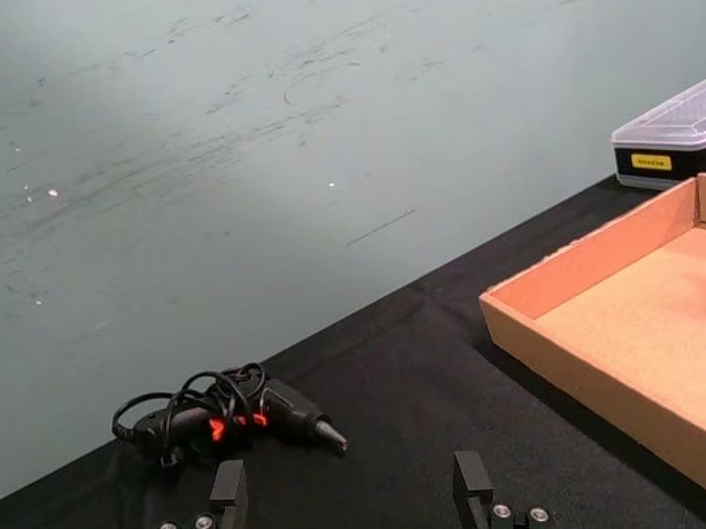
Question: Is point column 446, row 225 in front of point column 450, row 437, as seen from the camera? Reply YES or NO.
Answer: NO.

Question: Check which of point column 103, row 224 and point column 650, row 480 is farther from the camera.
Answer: Point column 103, row 224.

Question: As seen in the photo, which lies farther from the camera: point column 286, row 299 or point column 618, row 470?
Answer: Point column 286, row 299.

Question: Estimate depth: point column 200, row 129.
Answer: 645 mm.

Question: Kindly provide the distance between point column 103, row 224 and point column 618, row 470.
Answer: 597 mm.

